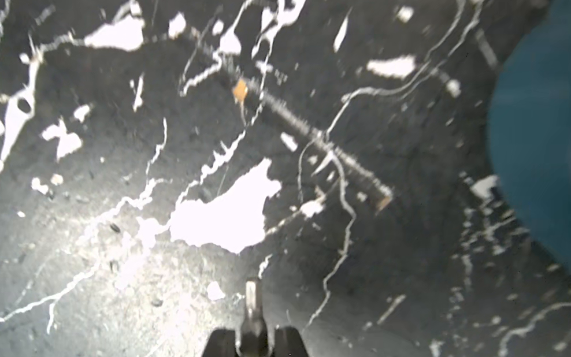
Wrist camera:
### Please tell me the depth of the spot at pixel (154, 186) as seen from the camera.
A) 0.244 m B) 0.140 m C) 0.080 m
B) 0.140 m

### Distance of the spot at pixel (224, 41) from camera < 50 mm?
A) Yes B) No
B) No

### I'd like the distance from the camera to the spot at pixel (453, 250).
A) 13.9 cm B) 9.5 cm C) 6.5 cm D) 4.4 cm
A) 13.9 cm

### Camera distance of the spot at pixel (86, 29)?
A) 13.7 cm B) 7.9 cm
A) 13.7 cm

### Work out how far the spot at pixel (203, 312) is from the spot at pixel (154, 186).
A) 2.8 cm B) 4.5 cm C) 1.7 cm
B) 4.5 cm

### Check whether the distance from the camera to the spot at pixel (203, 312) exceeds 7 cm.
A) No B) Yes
B) Yes

